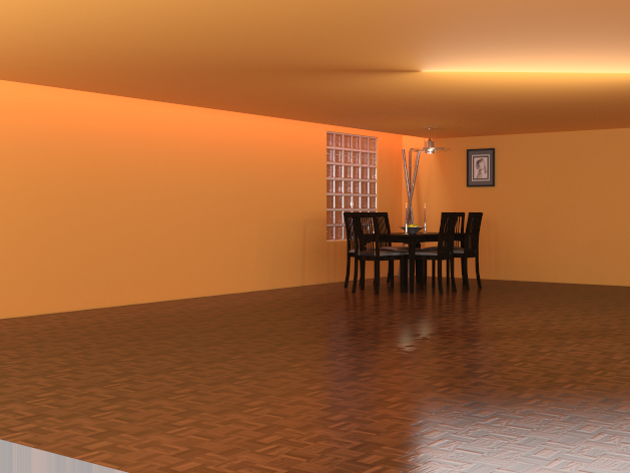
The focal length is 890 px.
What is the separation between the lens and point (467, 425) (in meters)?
3.36

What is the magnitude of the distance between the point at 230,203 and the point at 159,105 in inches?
51.0

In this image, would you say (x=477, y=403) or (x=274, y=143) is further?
(x=274, y=143)

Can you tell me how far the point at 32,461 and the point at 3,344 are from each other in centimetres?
252

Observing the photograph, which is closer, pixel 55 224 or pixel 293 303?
pixel 55 224

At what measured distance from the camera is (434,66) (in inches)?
219

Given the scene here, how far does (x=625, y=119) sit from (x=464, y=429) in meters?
6.34

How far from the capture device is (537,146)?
33.7ft

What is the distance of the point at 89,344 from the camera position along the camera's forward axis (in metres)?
5.37

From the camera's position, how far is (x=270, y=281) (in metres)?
9.21

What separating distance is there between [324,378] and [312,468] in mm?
1511

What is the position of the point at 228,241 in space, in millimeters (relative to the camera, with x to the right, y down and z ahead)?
(-843, 43, 8670)

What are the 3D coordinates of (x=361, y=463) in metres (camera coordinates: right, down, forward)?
(0.15, 0.72, 2.85)

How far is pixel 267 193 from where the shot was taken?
9149mm

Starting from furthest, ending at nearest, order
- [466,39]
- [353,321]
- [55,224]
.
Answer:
1. [55,224]
2. [353,321]
3. [466,39]

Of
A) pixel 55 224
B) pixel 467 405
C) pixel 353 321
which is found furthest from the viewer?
pixel 55 224

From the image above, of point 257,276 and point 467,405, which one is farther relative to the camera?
point 257,276

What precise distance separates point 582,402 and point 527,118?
5.34m

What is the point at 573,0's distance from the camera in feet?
12.6

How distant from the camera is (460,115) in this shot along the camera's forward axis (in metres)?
8.42

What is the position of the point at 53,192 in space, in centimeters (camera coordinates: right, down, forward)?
(-207, -34, 697)

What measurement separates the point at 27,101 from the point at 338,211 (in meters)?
4.31

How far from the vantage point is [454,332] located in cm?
596
